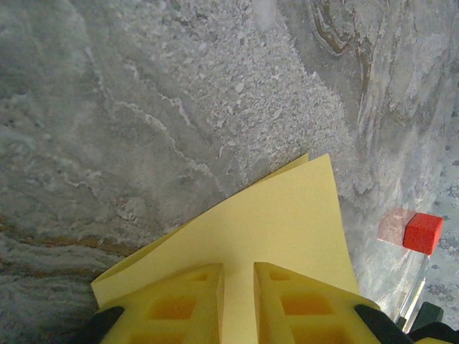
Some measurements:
For the fingers to point straight at the paper at (287, 223), how much horizontal and vertical travel is needed? Round it. Tell me briefly.
Answer:
2 centimetres to the right and 0 centimetres up, roughly.
What is the remaining forward travel for the fingers to reach the paper at (287, 223)? Round it. Tell me briefly.
Answer:
About 3 centimetres along the axis.
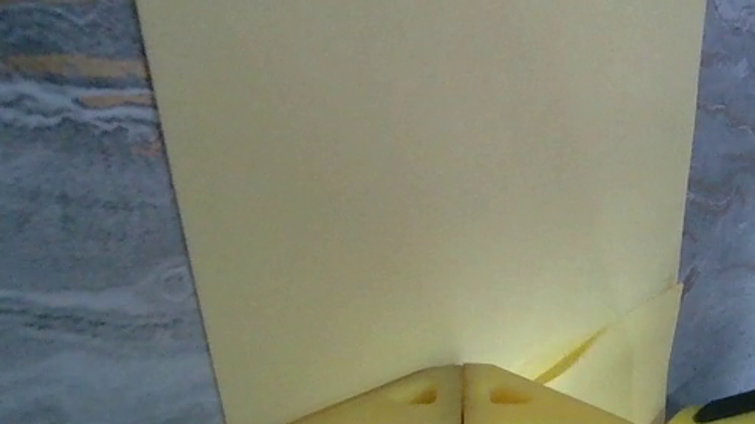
For the fingers to point straight at the paper at (412, 78), how much horizontal and vertical travel is needed? Round it. Tell me briefly.
Answer:
1 centimetre to the left and 5 centimetres up, roughly.
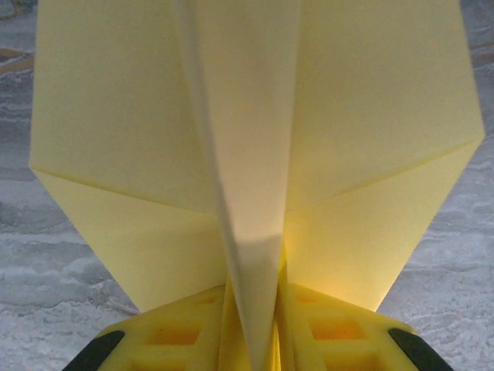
For the fingers to point straight at the paper plane at (370, 117), how much horizontal and vertical travel is needed? Round it. Tell me briefly.
Answer:
3 centimetres to the right and 5 centimetres up, roughly.
